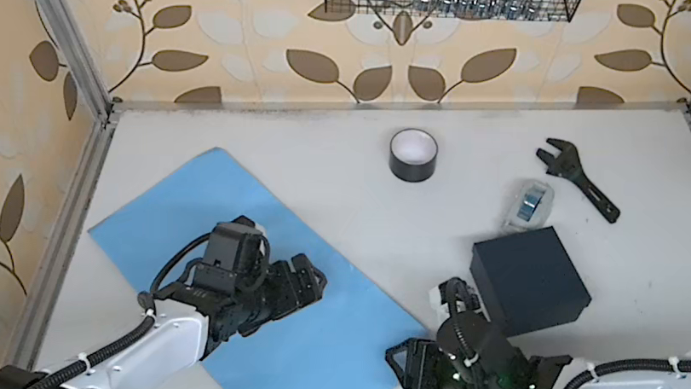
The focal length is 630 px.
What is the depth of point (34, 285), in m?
1.044
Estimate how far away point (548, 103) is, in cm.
125.5
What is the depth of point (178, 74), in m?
1.206
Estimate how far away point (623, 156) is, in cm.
114.6
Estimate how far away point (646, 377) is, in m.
0.547
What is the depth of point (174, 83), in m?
1.229
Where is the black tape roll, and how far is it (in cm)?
(412, 151), 114.5 cm
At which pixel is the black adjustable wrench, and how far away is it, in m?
(567, 163), 1.127 m
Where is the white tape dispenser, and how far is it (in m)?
(530, 206), 1.021 m
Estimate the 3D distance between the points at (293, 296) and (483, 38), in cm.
60.9
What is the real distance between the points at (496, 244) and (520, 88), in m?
0.410
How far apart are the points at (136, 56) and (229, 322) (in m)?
0.692
